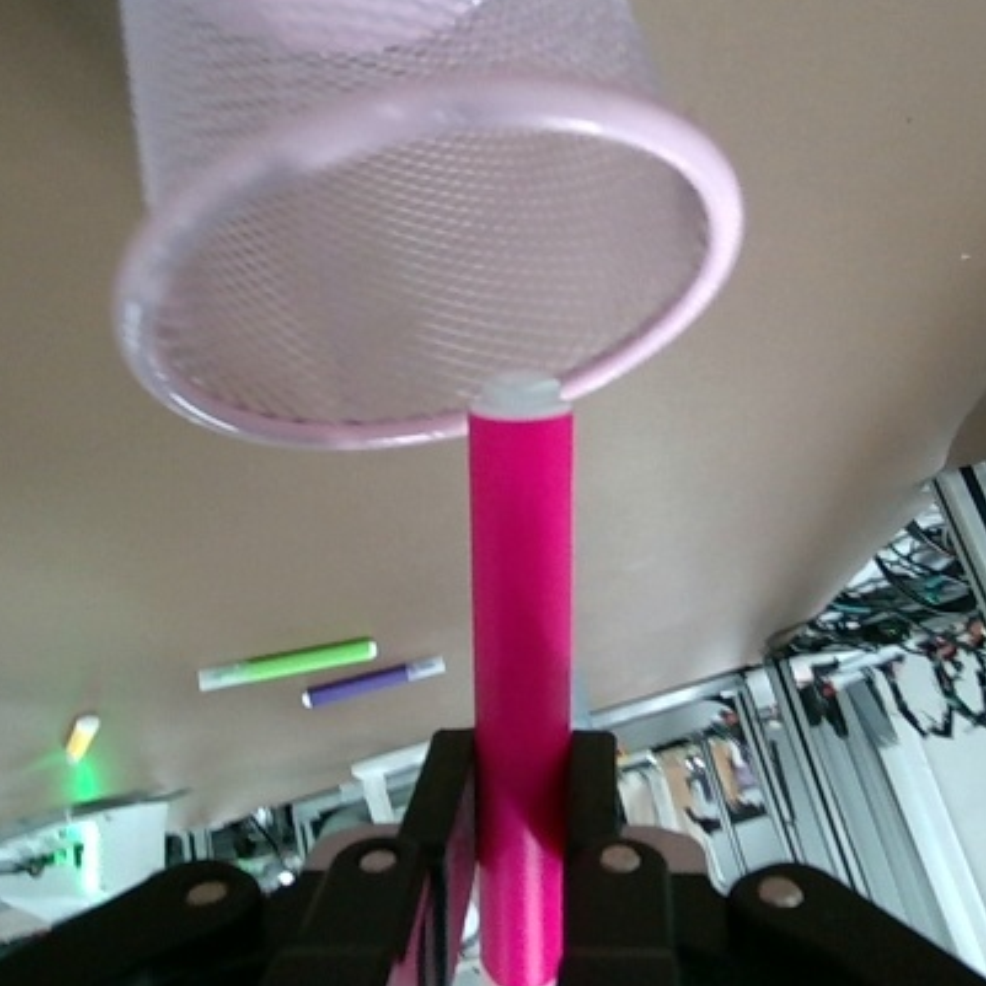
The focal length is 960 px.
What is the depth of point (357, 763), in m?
1.507
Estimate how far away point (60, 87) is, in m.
0.201
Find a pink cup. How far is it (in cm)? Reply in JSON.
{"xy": [377, 146], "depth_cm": 10.5}
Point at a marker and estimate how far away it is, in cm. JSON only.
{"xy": [524, 613], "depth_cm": 13.9}
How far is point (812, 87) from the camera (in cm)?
27.2
